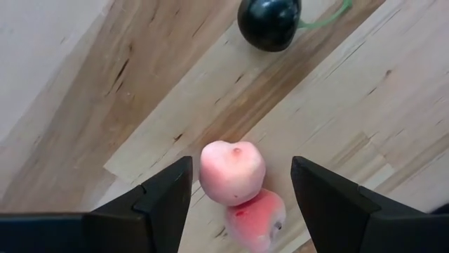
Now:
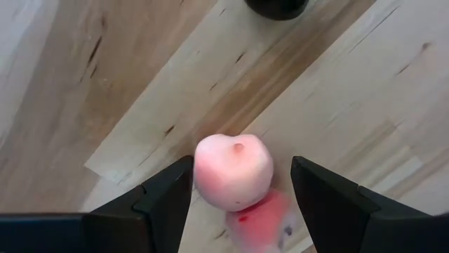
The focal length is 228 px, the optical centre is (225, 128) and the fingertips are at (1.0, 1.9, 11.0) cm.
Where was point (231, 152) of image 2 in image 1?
[230, 155]
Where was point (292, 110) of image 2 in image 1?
[282, 122]
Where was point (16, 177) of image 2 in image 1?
[43, 176]
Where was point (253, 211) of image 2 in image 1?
[248, 207]
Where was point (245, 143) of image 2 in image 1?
[243, 148]
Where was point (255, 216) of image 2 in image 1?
[250, 211]
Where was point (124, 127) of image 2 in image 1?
[141, 133]
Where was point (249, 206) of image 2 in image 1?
[245, 202]
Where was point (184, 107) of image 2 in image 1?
[192, 117]
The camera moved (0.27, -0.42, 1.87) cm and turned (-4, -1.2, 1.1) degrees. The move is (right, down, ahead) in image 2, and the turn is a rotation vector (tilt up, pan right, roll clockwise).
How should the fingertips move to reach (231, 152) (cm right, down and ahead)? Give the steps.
In image 1: (230, 155)
Lens distortion: small
With the camera's turn undone = (230, 155) rotated by (4, 1.2, -1.1) degrees = (235, 139)
Disparity in y = 139 − 152 = -13 px
Pixels from centre = 139 − 128 = 11 px
Depth = (focal length × move down − pixels from centre × move ahead) ÷ disparity = (228 × (-0.42) − 11 × 1.87) ÷ (-13) = (-95.76 − 20.57) ÷ (-13) = -116.33 ÷ (-13) = 8.9 cm
Right of the camera = (x − centre x) × depth ÷ focal length = (231 − 225) × 8.9 ÷ 228 = 0.2 cm
Down from the camera = (y − centre y) × depth ÷ focal length = (152 − 128) × 8.9 ÷ 228 = 0.9 cm
From the fingertips = (right, down, depth) − fingertips = (0.2, 0.9, 8.9) − (1.0, 1.9, 11.0) = (-0.8, -1.0, -2.1) cm
Is that point where the fingertips would close? maybe
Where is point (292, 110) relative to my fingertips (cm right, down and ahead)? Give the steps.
In image 1: (282, 122)
Lens distortion: small
With the camera's turn undone = (282, 122) rotated by (4, 1.2, -1.1) degrees = (287, 105)
Disparity in x = 287 − 292 = -5 px, too small to triangulate
Estimated depth ≈ 10.1 cm
Right of the camera = (x − centre x) × depth ÷ focal length = (292 − 225) × 10.1 ÷ 228 = 3.0 cm
Down from the camera = (y − centre y) × depth ÷ focal length = (110 − 128) × 10.1 ÷ 228 = -0.8 cm
From the fingertips = (right, down, depth) − fingertips = (3.0, -0.8, 10.1) − (1.0, 1.9, 11.0) = (2.0, -2.7, -0.9) cm
Is that point where the fingertips would close? no
